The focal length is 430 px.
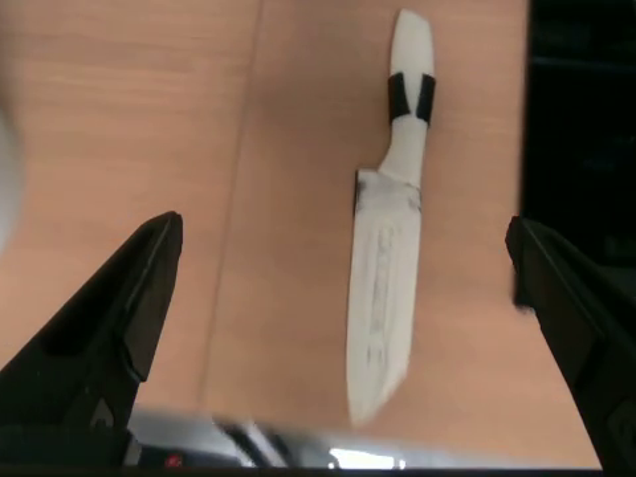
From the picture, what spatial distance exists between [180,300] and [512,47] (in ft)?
1.015

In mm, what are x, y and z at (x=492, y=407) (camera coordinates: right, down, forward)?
(115, 112, 287)

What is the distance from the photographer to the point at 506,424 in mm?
286

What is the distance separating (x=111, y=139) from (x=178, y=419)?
212 mm

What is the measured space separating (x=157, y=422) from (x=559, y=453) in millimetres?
268

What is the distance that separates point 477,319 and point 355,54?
21.6 centimetres

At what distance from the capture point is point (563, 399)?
28.6 centimetres

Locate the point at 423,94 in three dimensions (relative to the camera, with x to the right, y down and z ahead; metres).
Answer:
(0.074, -0.101, 0.306)

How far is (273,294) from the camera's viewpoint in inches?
12.02

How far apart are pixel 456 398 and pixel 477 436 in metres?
0.028

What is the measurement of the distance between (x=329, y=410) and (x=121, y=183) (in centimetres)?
22.3

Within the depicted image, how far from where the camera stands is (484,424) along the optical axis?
0.286 metres

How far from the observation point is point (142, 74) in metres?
0.341

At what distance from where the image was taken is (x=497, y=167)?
0.314 metres

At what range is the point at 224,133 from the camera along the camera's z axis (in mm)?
329

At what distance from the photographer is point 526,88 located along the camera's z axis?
322 mm

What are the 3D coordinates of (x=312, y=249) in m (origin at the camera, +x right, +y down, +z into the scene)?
(-0.005, 0.008, 0.309)

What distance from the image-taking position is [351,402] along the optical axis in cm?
28.3
